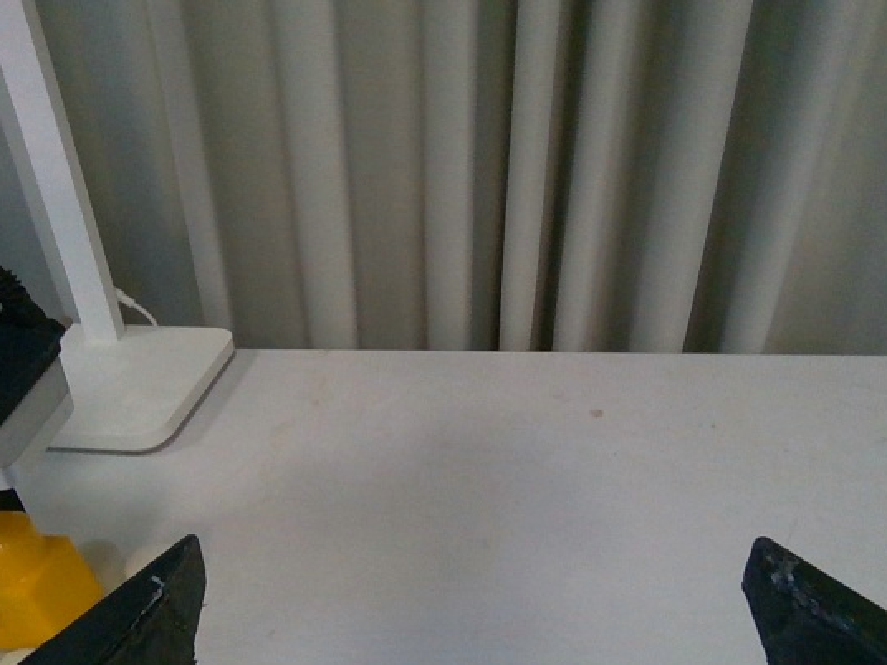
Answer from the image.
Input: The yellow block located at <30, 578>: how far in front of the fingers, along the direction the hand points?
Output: Roughly 10.6 centimetres.
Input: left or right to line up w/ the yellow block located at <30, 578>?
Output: Left, that's it.
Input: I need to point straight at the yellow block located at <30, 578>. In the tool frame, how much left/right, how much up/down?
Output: The gripper should go 15.2 centimetres to the left and 11.2 centimetres down.
